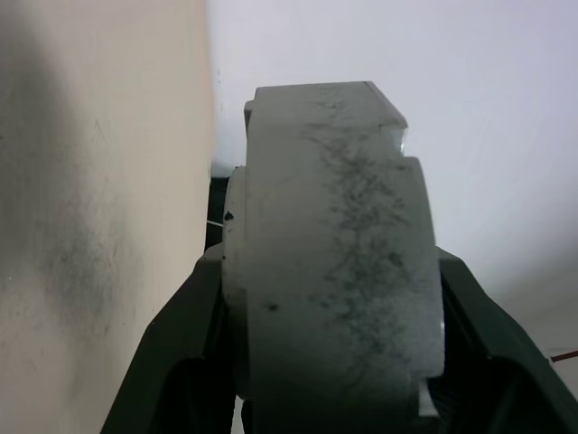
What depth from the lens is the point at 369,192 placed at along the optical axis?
63mm

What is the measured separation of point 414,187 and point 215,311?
0.139 ft

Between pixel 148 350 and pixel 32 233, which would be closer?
pixel 148 350

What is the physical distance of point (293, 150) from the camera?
6.9 centimetres

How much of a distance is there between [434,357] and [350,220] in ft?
0.085

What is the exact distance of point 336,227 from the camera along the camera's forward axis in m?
0.060

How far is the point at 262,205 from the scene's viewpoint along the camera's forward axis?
0.206 ft

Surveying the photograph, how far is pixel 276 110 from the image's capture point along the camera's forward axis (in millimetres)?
81

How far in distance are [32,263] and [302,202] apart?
9.8 cm

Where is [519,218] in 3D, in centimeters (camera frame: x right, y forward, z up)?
(57.7, 88.1, 0.0)

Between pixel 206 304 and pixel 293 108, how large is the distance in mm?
47

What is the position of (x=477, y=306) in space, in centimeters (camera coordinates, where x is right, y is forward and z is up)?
(3.4, 6.4, -1.6)

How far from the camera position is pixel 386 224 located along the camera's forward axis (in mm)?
61

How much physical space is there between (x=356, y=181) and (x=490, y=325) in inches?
1.33

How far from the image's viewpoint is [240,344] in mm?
67

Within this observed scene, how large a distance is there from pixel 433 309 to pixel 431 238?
0.039 ft

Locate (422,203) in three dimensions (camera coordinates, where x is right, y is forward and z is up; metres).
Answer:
(0.024, 0.063, 0.003)

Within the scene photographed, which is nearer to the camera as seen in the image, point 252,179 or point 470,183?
point 252,179

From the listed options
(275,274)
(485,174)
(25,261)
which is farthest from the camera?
(485,174)

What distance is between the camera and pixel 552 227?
0.901 m

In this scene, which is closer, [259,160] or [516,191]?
[259,160]

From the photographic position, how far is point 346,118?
0.245 ft

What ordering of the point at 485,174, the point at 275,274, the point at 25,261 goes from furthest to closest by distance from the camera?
the point at 485,174 > the point at 25,261 > the point at 275,274
